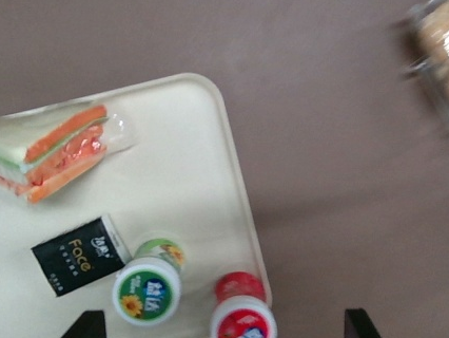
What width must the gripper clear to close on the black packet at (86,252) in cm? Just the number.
5.2
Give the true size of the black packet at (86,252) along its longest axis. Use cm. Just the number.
7.6
